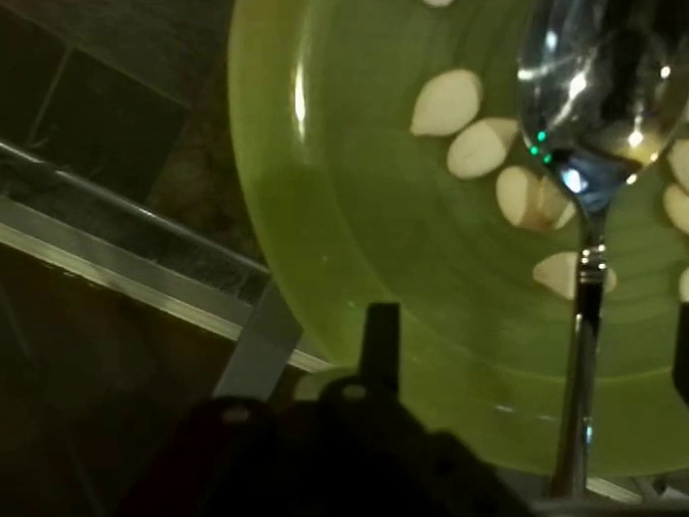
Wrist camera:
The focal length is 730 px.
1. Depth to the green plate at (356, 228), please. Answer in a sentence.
In camera coordinates, the green plate at (356, 228) has a depth of 188mm.
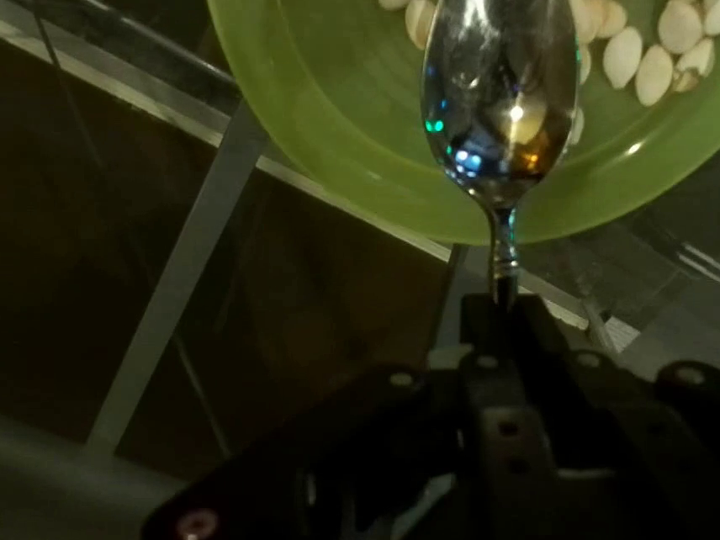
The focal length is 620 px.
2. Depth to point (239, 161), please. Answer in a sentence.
In camera coordinates, point (239, 161) has a depth of 257mm.
